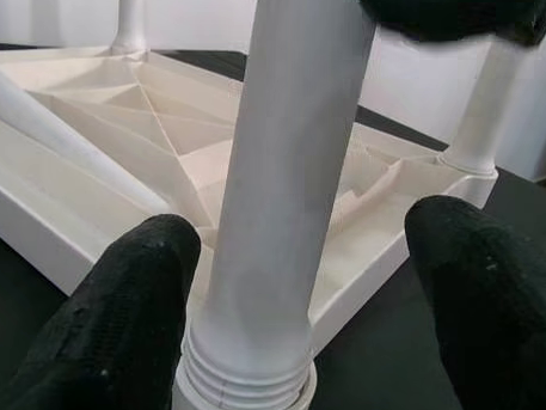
The scene depth at pixel (x=232, y=308) is 14.2 centimeters.
From the viewpoint of this photo, pixel (x=275, y=239) is 12.9 centimeters away.
Along the camera's viewing axis, pixel (x=127, y=262) is 7.9 centimeters out.
